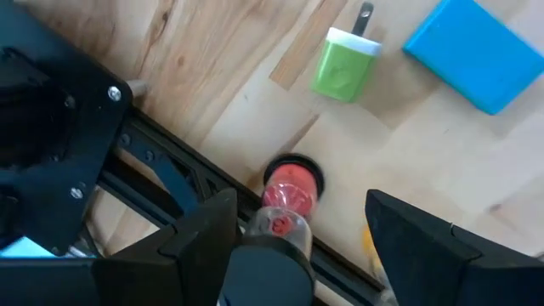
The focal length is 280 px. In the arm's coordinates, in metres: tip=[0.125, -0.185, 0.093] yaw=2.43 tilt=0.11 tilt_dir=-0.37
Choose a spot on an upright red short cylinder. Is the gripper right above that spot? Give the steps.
Upright red short cylinder: pixel (287, 194)
Spot straight below the gripper: (301, 132)
Offset right in the image ≈ -0.008 m
Offset up in the image ≈ -0.026 m
Image right, in the arm's axes = (cos(yaw), sin(yaw)) = (cos(2.43), sin(2.43)) = (-0.757, 0.653)
Image up, in the arm's axes = (-sin(yaw), cos(yaw)) = (-0.653, -0.757)
Move = offset right × image right + offset up × image up = -0.008 × (-0.757, 0.653) + (-0.026) × (-0.653, -0.757) = (0.023, 0.014) m
Target = tip + move = (0.125, -0.185) + (0.023, 0.014) = (0.148, -0.171) m
Length of the move = √(0.023² + 0.014²) = 0.027 m
Lined up (within 0.02 m)? 0.027 ≥ 0.02, so no
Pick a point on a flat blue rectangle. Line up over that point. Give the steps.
Flat blue rectangle: pixel (476, 51)
Spot straight below the gripper: (301, 132)
Offset right in the image ≈ 0.088 m
Offset up in the image ≈ 0.056 m
Image right, in the arm's axes = (cos(yaw), sin(yaw)) = (cos(2.43), sin(2.43)) = (-0.757, 0.653)
Image up, in the arm's axes = (-sin(yaw), cos(yaw)) = (-0.653, -0.757)
Move = offset right × image right + offset up × image up = 0.088 × (-0.757, 0.653) + 0.056 × (-0.653, -0.757) = (-0.103, 0.015) m
Target = tip + move = (0.125, -0.185) + (-0.103, 0.015) = (0.022, -0.170) m
Length of the move = √((-0.103)² + 0.015²) = 0.104 m
Lined up already (within 0.02 m)? 0.104 ≥ 0.02, so no
